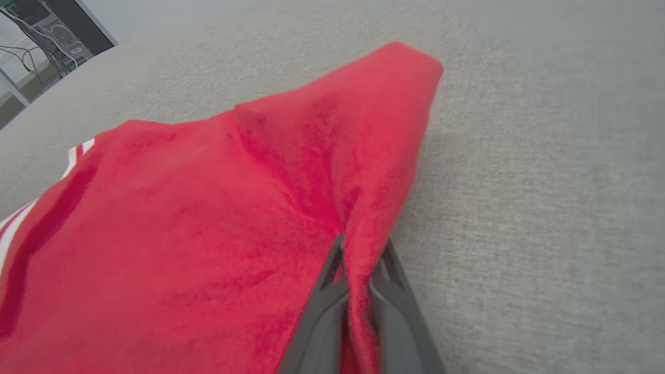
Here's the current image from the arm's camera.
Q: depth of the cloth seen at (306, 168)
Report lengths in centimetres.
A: Approximately 12.2 cm.
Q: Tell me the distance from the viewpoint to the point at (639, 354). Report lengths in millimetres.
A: The depth is 68 mm.
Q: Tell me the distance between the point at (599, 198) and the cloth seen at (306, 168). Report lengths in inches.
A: Approximately 3.9 in.
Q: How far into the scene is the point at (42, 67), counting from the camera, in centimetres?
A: I'd estimate 153.9 cm.
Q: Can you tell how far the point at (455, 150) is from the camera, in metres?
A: The depth is 0.126 m.
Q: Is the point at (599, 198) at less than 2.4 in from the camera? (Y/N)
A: N
